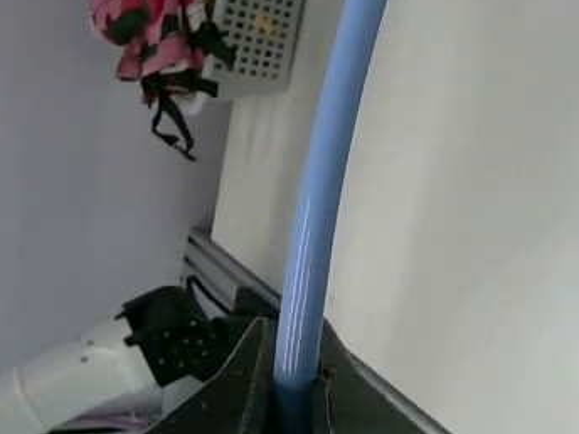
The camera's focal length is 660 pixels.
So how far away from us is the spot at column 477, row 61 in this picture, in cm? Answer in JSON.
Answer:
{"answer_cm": 45.3}
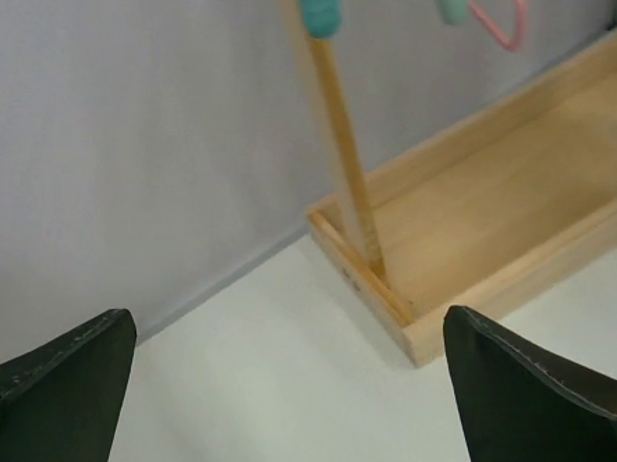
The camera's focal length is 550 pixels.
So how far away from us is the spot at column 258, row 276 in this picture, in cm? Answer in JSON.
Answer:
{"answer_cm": 68.3}
